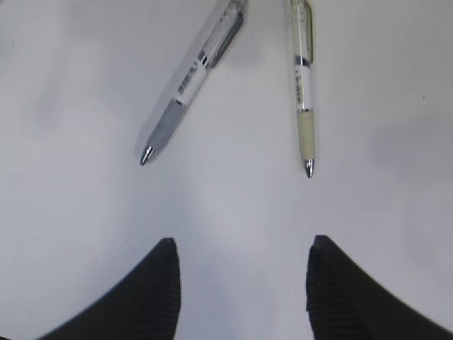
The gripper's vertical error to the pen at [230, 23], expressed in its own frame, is 56 mm up.
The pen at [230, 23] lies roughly 198 mm from the fingertips.
